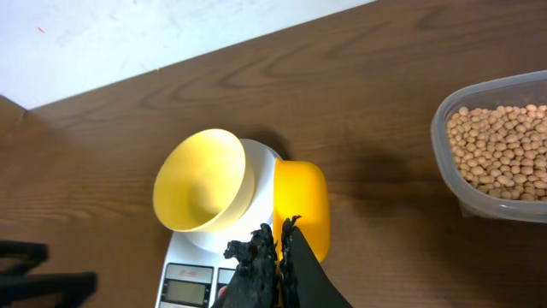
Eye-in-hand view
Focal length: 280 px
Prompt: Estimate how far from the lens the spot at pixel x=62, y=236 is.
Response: 46.7 cm

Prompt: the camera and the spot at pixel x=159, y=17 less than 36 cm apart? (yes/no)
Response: No

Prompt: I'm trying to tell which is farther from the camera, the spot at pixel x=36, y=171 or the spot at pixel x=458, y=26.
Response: The spot at pixel x=36, y=171

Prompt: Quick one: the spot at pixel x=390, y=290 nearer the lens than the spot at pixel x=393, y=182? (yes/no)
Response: Yes

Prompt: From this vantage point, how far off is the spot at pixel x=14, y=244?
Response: 23.6 cm

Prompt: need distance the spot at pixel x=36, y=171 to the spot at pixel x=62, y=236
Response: 25.0 cm

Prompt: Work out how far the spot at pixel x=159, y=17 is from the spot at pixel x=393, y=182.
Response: 49.7 cm

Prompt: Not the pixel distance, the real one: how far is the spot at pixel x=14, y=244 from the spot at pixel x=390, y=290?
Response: 33.1 cm

